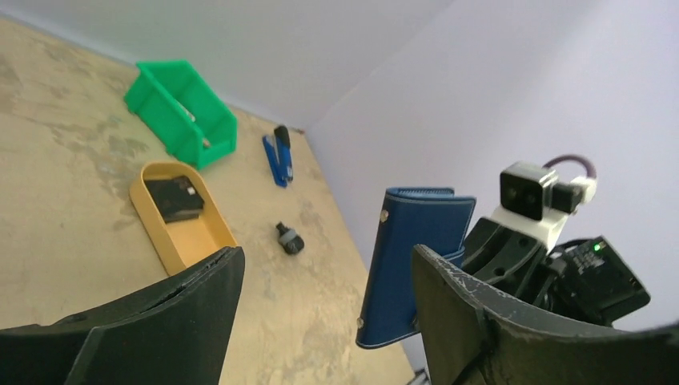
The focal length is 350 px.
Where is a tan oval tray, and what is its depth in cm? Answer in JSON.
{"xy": [187, 240], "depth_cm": 50.5}
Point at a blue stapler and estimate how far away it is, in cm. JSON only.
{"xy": [276, 142], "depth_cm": 80.8}
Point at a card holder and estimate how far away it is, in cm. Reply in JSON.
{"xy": [425, 216], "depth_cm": 21.2}
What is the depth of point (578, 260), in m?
0.30
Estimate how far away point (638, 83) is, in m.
0.65
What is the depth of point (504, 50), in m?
0.79
